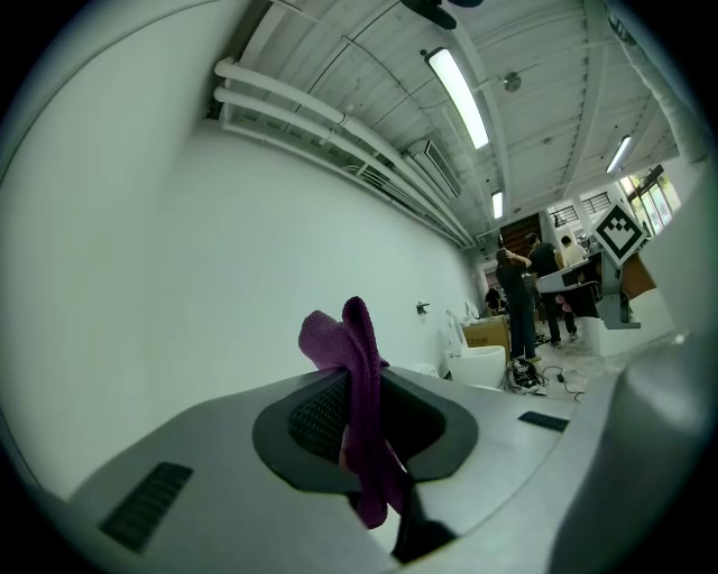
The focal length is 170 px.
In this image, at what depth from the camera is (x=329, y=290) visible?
3.756 feet

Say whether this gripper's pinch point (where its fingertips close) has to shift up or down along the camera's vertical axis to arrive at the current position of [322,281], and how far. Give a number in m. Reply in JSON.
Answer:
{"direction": "up", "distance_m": 0.076}

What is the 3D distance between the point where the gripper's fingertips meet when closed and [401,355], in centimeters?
155.7

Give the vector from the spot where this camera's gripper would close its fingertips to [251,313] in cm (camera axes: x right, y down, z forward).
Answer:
(-54.8, 9.0, 66.9)

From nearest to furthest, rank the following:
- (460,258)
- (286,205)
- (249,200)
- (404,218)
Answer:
(249,200) → (286,205) → (404,218) → (460,258)

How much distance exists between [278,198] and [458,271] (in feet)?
13.658

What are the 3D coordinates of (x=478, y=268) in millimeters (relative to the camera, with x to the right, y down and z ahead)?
(4502, -632, 5582)

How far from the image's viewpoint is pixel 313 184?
1308mm

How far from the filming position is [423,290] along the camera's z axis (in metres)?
2.146

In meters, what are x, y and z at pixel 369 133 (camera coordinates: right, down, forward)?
(0.099, -1.300, 1.170)

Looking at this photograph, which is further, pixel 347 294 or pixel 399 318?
pixel 399 318

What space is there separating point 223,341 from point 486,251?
24.313 feet

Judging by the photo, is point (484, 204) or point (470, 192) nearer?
point (470, 192)

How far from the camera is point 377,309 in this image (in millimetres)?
1435

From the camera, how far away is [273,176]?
41.27 inches

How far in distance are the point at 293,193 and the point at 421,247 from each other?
201.3 cm

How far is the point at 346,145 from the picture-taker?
1.229m

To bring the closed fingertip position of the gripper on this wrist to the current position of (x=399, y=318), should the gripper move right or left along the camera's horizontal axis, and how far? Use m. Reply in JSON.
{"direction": "right", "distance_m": 0.403}

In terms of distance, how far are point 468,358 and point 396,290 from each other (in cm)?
114.9

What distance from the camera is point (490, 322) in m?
2.046

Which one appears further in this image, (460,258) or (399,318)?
(460,258)

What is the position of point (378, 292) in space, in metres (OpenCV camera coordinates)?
(0.183, 0.060, 1.505)

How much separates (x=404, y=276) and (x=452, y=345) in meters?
1.020

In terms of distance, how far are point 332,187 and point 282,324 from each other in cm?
129.4

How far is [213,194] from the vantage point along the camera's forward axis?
0.739 metres

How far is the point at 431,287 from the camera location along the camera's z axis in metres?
2.377

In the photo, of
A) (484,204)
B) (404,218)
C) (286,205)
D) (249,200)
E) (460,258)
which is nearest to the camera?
(249,200)
